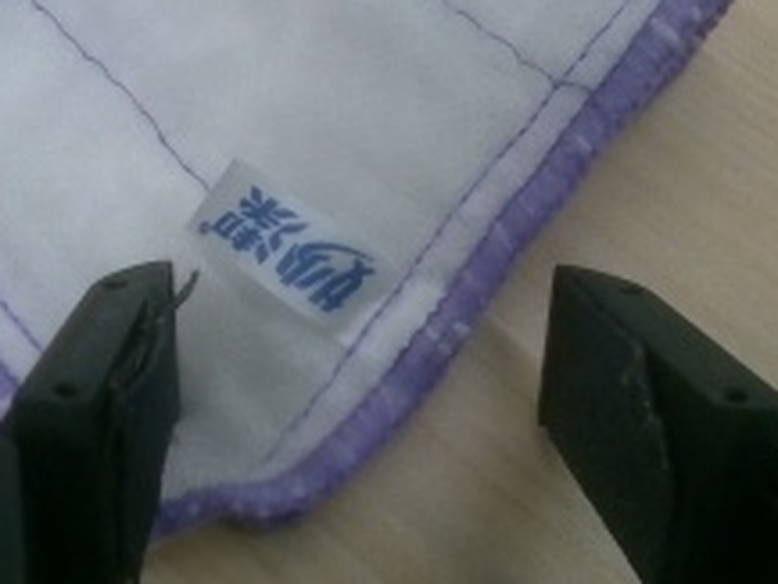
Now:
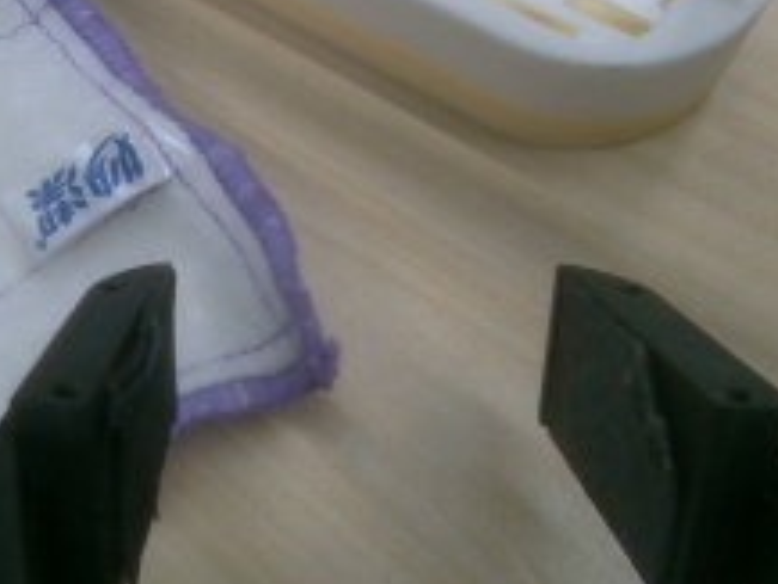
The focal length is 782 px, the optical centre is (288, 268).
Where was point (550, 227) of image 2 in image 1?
out of view
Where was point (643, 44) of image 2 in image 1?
out of view
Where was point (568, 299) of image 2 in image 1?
on the gripper
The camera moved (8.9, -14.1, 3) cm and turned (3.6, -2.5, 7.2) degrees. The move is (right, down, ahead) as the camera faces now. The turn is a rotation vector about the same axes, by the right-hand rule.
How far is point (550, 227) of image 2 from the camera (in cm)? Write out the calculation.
Same point in image 1: out of view, so can't triangulate
Estimated depth: about 14.6 cm
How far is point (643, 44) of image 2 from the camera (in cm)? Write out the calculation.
Same point in image 1: out of view, so can't triangulate
Estimated depth: about 13.0 cm
